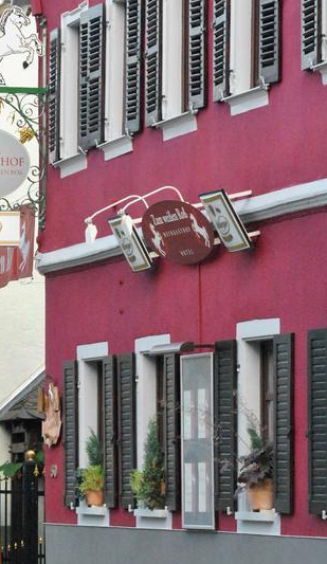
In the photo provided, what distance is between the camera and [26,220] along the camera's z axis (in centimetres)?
2200

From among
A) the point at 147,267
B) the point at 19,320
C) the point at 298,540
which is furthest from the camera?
the point at 19,320

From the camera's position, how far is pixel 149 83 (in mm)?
20257

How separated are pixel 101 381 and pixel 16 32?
3.79m

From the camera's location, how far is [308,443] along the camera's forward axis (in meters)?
16.8

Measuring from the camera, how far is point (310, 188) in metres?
16.8

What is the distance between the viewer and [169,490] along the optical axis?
19.6 m

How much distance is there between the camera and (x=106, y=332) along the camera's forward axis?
70.2ft

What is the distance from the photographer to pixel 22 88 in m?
21.9

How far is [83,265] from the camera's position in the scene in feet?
72.0

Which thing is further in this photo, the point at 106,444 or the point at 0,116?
the point at 0,116

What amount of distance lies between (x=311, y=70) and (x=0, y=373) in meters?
13.4

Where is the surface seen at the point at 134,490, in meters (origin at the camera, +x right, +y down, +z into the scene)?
(-0.27, 1.98, 20.01)

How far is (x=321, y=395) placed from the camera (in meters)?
16.6

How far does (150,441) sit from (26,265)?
10.4ft

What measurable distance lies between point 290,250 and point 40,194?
6.30m

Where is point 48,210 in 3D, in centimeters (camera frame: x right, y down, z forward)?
(-126, -79, 2303)

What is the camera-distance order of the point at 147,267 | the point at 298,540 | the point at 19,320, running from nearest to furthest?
the point at 298,540 → the point at 147,267 → the point at 19,320

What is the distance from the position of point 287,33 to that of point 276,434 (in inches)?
130

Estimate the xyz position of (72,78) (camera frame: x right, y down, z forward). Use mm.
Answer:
(-969, -2163, 22437)

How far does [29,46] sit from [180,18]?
3.03m

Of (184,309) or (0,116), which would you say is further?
(0,116)
